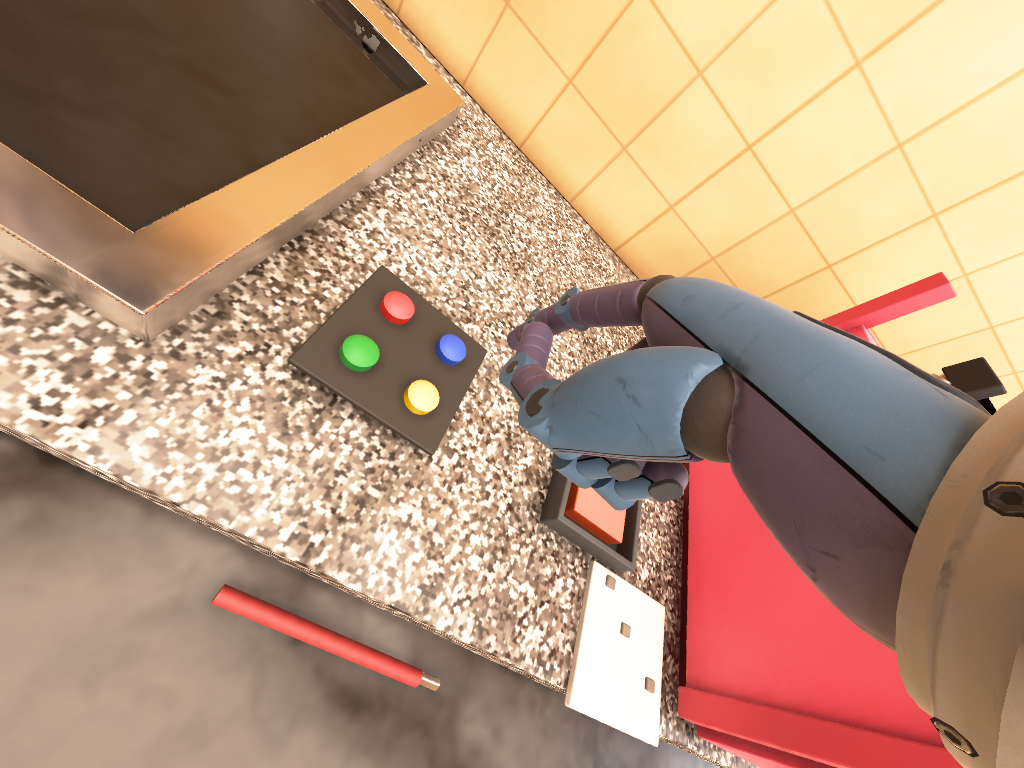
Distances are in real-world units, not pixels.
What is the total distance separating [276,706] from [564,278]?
53.5 centimetres

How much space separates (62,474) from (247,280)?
0.531ft

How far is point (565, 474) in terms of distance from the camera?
0.466ft

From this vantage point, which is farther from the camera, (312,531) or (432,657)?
(432,657)

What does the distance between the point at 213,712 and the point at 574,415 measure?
303 millimetres

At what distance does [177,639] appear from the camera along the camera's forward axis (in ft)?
0.757

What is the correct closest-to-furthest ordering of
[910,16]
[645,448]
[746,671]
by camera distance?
[645,448]
[746,671]
[910,16]

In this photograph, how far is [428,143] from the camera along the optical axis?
47.7 centimetres

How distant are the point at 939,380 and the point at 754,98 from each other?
0.611m

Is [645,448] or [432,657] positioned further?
[432,657]

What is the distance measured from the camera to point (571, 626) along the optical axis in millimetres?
347

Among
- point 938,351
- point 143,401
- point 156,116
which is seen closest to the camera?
point 143,401

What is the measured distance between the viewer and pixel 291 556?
0.785 feet

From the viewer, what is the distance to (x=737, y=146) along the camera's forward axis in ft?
1.725

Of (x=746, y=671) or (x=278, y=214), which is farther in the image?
(x=746, y=671)

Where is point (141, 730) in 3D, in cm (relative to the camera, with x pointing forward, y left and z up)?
(21.0, 20.8, -19.5)

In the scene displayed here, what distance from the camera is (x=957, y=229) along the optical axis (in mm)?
517

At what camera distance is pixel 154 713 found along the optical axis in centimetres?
21.5

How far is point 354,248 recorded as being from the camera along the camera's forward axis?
0.352m

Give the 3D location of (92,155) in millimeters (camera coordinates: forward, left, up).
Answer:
(246, 275, 150)

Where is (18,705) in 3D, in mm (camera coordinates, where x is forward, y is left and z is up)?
(190, 251, -163)

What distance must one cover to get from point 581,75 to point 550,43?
0.185 feet

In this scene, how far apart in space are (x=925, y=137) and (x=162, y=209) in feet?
2.627
